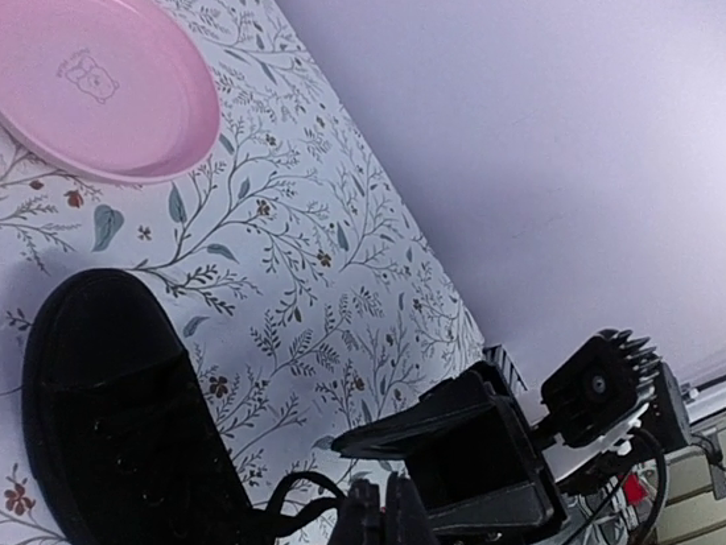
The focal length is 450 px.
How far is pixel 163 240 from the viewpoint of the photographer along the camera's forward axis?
0.262 meters

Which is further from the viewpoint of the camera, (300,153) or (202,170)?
(300,153)

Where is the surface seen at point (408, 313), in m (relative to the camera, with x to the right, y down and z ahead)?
(0.050, 0.045, 0.497)

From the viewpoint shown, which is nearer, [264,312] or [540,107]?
[264,312]

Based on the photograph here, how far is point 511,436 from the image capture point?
19.4 centimetres

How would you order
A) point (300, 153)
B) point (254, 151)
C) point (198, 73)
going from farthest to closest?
point (300, 153) → point (254, 151) → point (198, 73)

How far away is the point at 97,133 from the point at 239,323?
155 mm

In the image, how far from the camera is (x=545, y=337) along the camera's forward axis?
27.13 inches

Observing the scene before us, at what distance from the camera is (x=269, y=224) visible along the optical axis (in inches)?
14.19

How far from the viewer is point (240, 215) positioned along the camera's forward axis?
1.096ft

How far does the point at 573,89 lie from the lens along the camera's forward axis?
53.9 centimetres

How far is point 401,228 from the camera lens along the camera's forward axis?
58.4 centimetres

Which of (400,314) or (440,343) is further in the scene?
(440,343)

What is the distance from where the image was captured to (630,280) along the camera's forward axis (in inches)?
23.94

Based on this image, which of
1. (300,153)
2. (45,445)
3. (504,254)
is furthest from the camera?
(504,254)

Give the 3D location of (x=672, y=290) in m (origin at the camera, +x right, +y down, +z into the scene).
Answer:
(0.481, 0.030, 0.587)

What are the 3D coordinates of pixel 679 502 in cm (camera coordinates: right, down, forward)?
(289.2, 214.3, 306.8)

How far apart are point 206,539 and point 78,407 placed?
7.1cm

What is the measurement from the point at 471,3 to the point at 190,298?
544 mm

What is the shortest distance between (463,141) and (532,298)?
266 mm

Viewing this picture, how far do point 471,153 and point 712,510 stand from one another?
14.637 ft

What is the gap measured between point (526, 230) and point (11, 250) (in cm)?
62.3

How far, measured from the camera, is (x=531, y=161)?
23.57 inches
